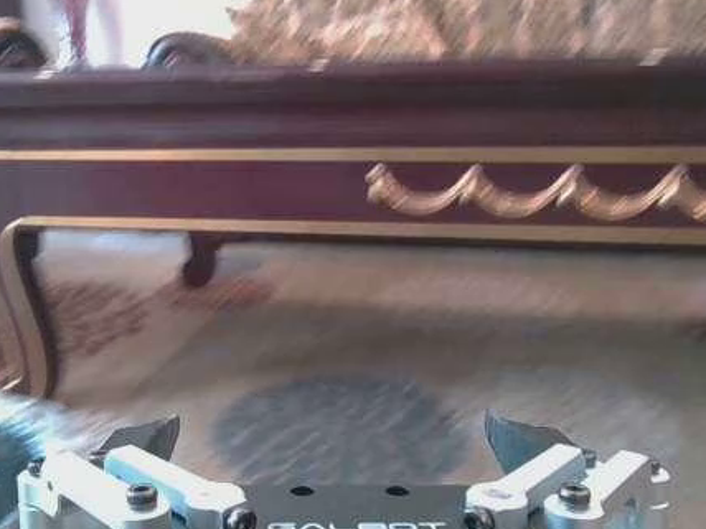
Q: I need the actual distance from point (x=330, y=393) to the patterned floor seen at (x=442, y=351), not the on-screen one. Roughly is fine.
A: About 0.3 m.
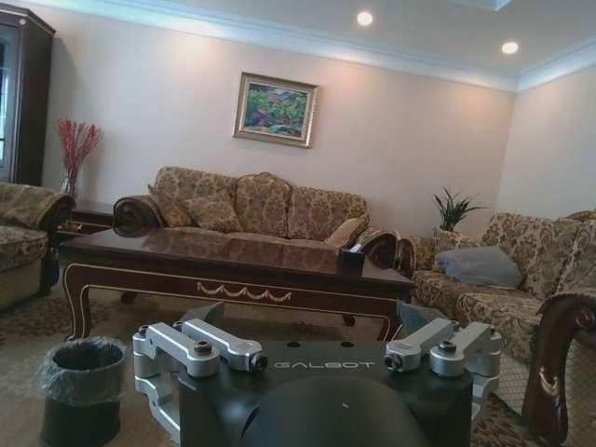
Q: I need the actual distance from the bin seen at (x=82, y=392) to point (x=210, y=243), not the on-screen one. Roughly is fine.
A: About 1.1 m.
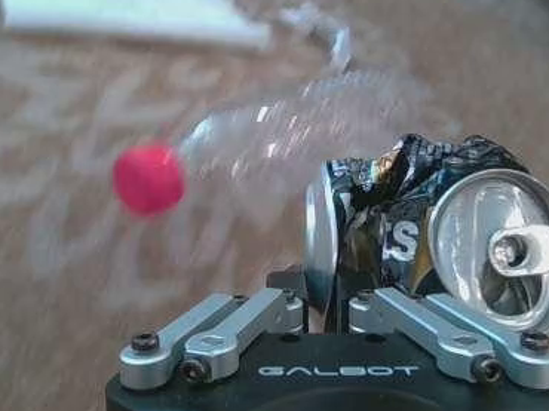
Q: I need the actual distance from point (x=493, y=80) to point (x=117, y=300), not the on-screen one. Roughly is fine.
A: About 0.5 m.
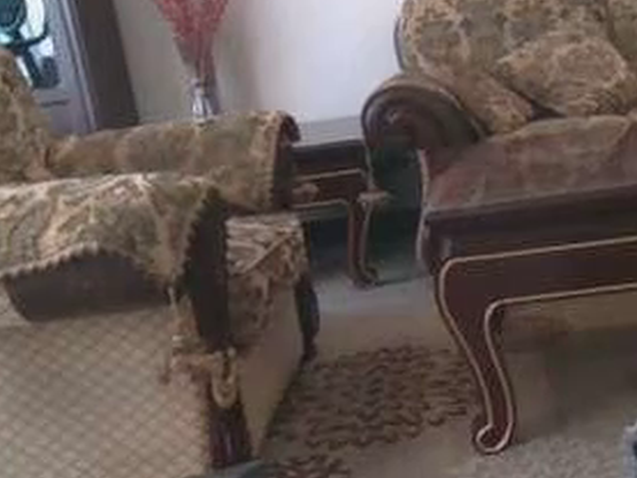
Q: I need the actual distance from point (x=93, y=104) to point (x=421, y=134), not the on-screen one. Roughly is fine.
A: About 1.3 m.
